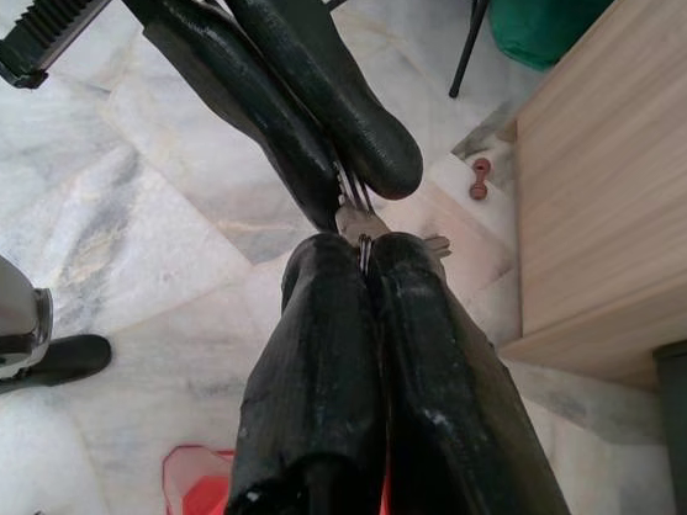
In the real scene, point (466, 271) and point (58, 500) are separated by 80.0 cm, point to point.
Point (169, 364) has a depth from the camera of 80.3 cm.
Point (58, 500) lies at roughly 69.0 cm from the camera.
Point (611, 185) lies at roughly 78.3 cm from the camera.
Out of point (258, 232) and point (624, 100), the one further from the camera is point (258, 232).
Point (595, 413) and point (169, 364) sit about 81.6 cm from each other.
Relative to the camera, point (466, 271) sits at a depth of 103.1 cm.
In the real scene, point (258, 232) and point (624, 100) are separated by 66.9 cm, point to point.
